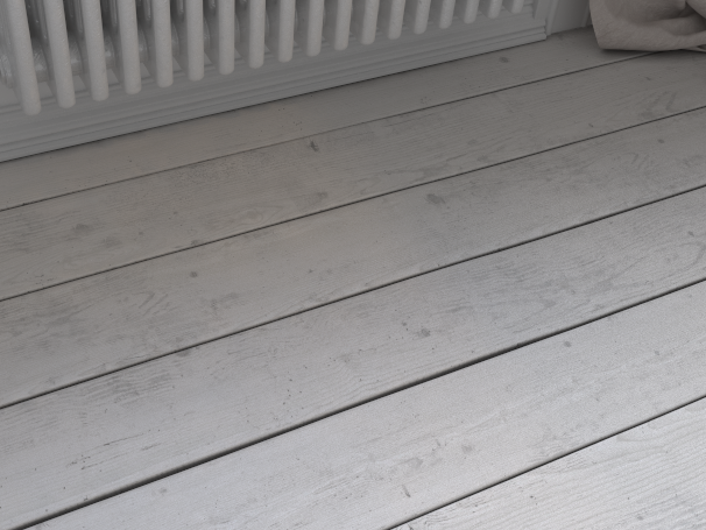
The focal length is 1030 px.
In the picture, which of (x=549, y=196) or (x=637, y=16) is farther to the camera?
(x=637, y=16)

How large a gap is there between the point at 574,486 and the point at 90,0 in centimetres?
87

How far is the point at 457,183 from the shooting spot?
1632 millimetres

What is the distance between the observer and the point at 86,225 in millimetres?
1490

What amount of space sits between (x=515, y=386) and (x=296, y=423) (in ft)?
0.97

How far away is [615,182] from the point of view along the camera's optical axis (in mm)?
1669

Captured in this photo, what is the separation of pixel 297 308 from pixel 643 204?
1.99ft

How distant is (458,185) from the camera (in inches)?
64.1

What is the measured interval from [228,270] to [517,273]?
417mm

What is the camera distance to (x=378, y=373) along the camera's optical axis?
1.34 meters

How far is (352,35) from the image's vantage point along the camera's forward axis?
178 centimetres

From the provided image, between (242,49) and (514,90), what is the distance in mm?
526

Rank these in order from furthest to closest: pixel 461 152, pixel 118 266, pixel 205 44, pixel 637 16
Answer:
pixel 637 16 > pixel 461 152 > pixel 205 44 > pixel 118 266

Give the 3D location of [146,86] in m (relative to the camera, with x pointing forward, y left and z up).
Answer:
(1.64, 0.33, 0.28)

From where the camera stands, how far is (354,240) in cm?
152

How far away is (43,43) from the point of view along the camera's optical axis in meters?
1.41

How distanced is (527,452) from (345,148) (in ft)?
2.04

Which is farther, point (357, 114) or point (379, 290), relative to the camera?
point (357, 114)

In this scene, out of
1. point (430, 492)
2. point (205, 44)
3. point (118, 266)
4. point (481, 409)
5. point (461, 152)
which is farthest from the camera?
point (461, 152)

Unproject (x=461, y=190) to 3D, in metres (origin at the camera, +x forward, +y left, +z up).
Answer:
(1.62, -0.17, 0.12)

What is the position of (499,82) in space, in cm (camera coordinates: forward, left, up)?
(184, -26, 33)

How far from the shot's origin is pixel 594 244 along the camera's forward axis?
5.12ft
